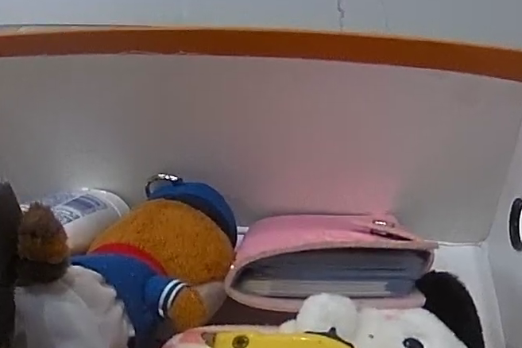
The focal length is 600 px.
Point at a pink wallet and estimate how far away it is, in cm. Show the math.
Pixel: (373, 261)
Edge pixels: (233, 264), (432, 264)
Span in the image = 432 - 233 = 199 px
Actual span ≈ 7.0 cm
Depth = focal length * actual span / span in the image = 600 * 7.0 / 199 = 21.1 cm
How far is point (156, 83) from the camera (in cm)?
24.7
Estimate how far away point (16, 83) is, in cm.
25.0
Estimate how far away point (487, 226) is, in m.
0.293
